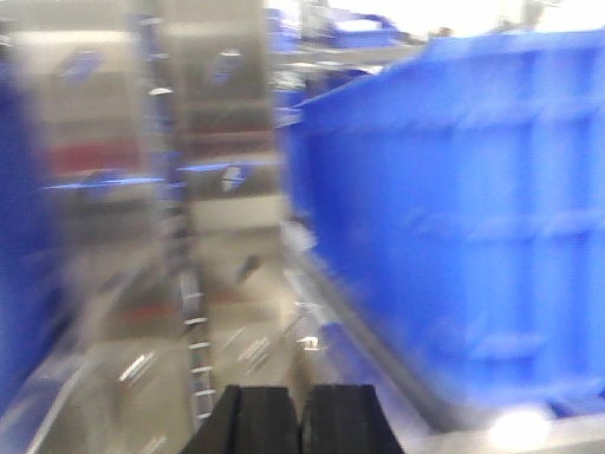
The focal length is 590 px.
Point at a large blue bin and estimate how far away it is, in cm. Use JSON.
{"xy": [495, 200], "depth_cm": 25.6}
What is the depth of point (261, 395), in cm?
10.5
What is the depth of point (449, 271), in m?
0.276
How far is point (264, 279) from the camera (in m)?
0.307
